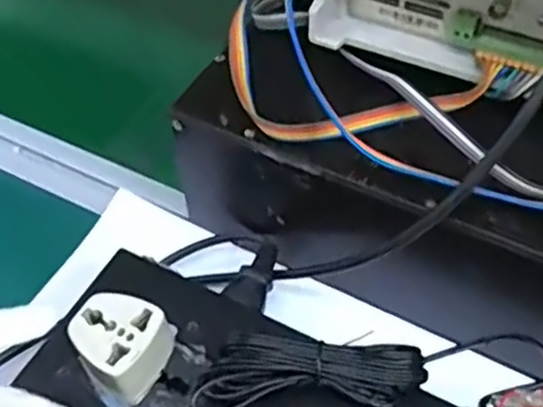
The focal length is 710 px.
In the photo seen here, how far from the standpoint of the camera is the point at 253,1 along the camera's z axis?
41.8 centimetres

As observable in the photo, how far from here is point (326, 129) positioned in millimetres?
357

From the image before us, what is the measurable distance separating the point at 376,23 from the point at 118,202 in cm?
21.0

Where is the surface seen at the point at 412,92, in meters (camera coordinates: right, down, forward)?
(0.072, -0.057, 0.359)

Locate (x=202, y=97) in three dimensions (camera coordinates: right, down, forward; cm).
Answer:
(-3.8, -5.8, 38.7)

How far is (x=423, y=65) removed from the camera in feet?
1.224

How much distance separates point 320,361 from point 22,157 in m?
0.303

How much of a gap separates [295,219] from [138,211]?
0.372 ft

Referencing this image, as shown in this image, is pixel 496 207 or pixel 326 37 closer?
pixel 496 207

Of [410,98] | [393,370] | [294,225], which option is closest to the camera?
[393,370]

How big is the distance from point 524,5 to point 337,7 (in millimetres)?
101

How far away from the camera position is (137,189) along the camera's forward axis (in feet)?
1.599

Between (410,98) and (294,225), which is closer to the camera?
(410,98)

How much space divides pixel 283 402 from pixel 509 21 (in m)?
0.215

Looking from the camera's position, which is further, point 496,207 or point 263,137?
point 263,137

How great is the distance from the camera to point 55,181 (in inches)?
20.26

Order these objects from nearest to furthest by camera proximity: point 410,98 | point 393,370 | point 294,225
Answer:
point 393,370 → point 410,98 → point 294,225

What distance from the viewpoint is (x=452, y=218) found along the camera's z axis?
0.331 meters

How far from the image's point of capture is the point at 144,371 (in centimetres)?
34.4

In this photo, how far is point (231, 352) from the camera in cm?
33.1

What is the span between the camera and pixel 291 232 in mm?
434

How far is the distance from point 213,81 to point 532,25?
0.560ft

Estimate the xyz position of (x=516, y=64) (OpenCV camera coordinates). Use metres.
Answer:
(0.121, -0.069, 0.345)
